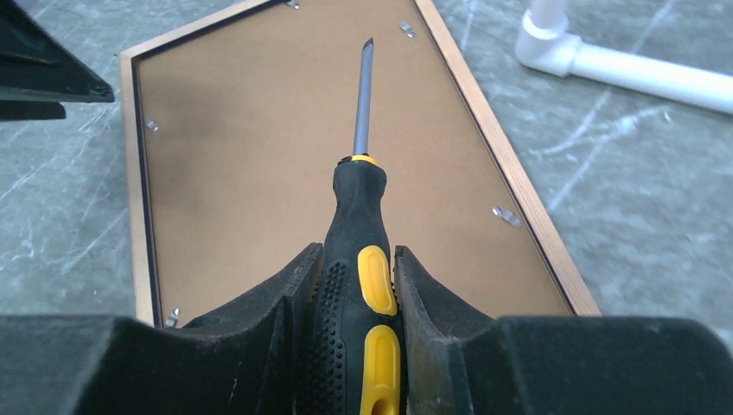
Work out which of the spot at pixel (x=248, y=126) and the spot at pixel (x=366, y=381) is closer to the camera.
Between the spot at pixel (x=248, y=126) and the spot at pixel (x=366, y=381), the one closer to the camera is the spot at pixel (x=366, y=381).
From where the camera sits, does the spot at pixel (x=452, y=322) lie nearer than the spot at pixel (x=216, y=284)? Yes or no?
Yes
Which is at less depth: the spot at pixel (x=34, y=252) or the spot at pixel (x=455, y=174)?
Measured from the camera, the closer of the spot at pixel (x=34, y=252) and the spot at pixel (x=455, y=174) is the spot at pixel (x=455, y=174).
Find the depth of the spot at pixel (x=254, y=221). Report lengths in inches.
The spot at pixel (x=254, y=221) appears at a camera distance of 12.9 inches.
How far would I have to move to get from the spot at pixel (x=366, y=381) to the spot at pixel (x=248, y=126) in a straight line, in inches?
The vector from the spot at pixel (x=366, y=381) to the spot at pixel (x=248, y=126) has a length of 12.5 inches.
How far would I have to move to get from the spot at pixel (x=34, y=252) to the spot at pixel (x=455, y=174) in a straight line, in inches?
The vector from the spot at pixel (x=34, y=252) to the spot at pixel (x=455, y=174) has a length of 16.5 inches.
